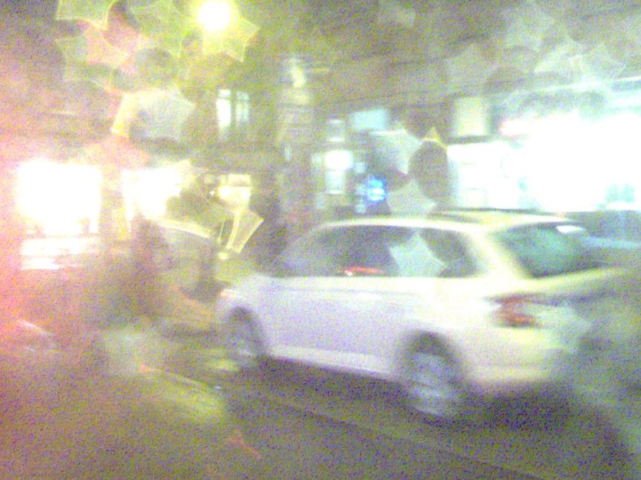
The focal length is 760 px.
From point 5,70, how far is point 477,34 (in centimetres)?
2657

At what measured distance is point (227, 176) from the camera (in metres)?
38.8

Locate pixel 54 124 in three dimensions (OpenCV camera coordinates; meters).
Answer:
(-10.74, -4.74, 34.22)

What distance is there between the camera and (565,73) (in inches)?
381

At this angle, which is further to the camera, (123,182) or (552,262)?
(123,182)

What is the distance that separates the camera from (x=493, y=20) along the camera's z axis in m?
10.7

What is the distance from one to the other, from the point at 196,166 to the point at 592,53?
1182 inches

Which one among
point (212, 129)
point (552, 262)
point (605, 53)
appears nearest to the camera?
point (552, 262)

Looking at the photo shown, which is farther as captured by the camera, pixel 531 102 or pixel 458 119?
pixel 531 102

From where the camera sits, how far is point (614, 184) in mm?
14436

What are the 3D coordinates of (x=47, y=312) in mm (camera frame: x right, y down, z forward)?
(-3638, 945, 11497)

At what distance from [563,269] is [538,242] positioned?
0.25 metres

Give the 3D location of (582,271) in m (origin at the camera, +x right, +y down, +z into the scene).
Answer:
(1.80, 0.22, 5.07)

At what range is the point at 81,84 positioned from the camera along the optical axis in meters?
34.9

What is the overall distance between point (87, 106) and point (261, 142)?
8.54 meters

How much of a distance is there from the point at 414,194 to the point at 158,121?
27.4 m

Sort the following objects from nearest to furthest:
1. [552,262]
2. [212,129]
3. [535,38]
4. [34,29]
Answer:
1. [552,262]
2. [535,38]
3. [34,29]
4. [212,129]

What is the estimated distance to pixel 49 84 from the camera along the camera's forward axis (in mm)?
33989

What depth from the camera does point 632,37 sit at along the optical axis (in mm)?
8913

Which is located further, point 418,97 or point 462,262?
point 418,97

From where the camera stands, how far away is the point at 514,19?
10365mm

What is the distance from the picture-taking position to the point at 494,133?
10.7 meters

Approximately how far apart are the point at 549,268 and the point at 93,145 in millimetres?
32336
